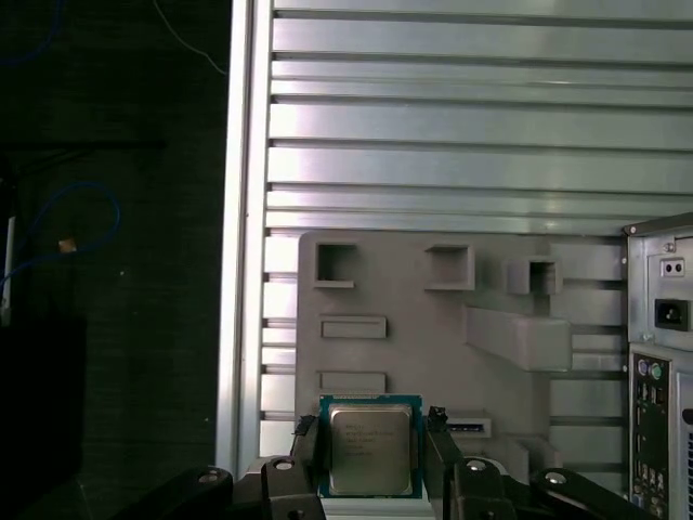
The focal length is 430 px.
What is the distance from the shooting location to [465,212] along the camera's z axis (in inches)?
15.01

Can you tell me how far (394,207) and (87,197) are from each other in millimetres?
1182

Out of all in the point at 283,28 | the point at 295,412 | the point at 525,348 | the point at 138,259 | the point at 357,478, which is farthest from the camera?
the point at 138,259

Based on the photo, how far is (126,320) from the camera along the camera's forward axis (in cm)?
122.4

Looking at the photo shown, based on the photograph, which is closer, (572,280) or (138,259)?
(572,280)

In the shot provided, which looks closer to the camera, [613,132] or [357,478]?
[357,478]

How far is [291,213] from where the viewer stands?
0.382m

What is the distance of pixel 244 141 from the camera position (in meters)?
0.383

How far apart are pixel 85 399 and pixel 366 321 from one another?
1.191m

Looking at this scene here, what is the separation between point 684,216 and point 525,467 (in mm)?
221

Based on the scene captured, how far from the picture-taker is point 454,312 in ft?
1.210

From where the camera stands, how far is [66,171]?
124.5 cm

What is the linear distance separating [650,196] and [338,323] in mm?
301

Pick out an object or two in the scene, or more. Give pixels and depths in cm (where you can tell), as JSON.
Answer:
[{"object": "cpu", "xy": [370, 449], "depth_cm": 15.1}, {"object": "blue cable", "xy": [118, 213]}]

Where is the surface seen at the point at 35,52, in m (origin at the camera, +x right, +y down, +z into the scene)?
(-0.926, -0.638, 1.269)

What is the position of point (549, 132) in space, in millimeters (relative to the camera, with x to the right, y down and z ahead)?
(184, -120, 384)

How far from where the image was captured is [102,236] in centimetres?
123.6

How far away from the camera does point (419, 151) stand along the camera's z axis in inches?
15.11
